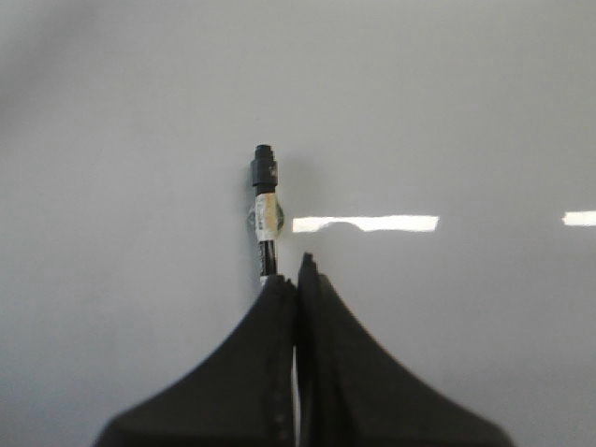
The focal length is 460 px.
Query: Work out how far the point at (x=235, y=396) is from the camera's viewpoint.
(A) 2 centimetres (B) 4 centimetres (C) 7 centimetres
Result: (C)
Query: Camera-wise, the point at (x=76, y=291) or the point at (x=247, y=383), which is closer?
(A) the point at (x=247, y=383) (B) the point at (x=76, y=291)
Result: (A)
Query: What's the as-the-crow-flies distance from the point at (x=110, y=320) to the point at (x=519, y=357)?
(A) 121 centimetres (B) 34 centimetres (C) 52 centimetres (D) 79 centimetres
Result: (B)
